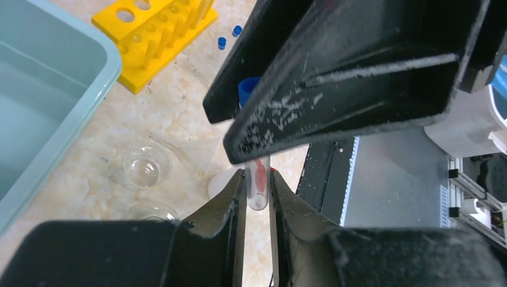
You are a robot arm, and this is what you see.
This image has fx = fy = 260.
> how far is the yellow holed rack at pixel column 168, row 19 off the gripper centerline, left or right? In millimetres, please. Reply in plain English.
Compared with the fingertips, the yellow holed rack at pixel column 168, row 19 sits off to the side by 153 mm to the left.
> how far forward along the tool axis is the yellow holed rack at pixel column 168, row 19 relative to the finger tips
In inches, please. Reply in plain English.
The along-axis distance from the fingertips to the yellow holed rack at pixel column 168, row 19 works out to 14.2 in.
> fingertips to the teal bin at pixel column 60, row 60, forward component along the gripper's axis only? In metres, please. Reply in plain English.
Projected onto the approach axis, the distance from the fingertips to the teal bin at pixel column 60, row 60 comes to 0.178 m.
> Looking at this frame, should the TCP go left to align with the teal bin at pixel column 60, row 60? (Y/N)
Y
